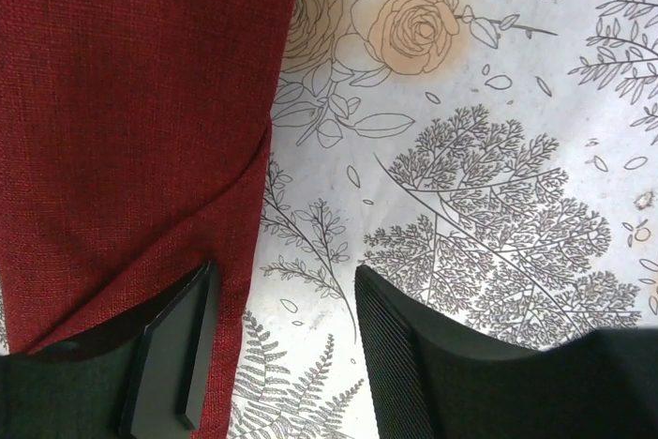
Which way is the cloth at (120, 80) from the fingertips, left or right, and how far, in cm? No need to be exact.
left 5cm
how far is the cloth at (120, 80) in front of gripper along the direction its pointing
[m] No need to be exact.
0.03m
